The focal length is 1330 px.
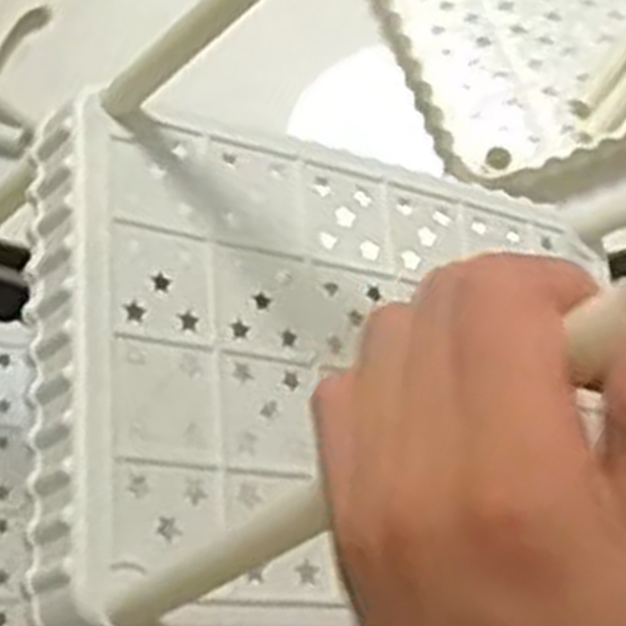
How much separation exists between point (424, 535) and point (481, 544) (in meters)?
0.016

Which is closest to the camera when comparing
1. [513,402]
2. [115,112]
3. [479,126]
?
[513,402]

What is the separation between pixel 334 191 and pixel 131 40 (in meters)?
0.297

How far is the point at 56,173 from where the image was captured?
1.518 feet

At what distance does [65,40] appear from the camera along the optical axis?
2.478 ft

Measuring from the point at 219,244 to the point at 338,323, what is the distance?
57 mm

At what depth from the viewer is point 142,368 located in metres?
0.445

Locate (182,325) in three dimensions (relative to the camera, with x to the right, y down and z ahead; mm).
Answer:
(-45, 4, 460)

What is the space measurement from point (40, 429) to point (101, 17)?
15.19 inches

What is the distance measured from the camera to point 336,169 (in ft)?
1.735

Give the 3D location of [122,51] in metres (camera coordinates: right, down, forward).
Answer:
(-0.111, -0.153, 0.766)

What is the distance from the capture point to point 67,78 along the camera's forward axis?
0.749 m

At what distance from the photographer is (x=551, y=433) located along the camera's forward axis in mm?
249

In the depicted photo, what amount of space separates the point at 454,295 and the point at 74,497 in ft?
0.619

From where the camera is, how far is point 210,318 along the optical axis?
0.469m

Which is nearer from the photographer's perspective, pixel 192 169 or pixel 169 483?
pixel 169 483

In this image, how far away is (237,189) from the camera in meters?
0.493

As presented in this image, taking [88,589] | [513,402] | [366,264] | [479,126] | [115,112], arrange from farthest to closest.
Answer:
1. [479,126]
2. [366,264]
3. [115,112]
4. [88,589]
5. [513,402]

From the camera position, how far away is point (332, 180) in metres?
0.521

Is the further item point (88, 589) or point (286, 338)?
point (286, 338)

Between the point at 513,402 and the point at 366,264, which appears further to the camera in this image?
the point at 366,264

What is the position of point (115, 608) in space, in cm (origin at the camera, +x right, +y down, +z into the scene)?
(-5.9, 8.7, 40.8)
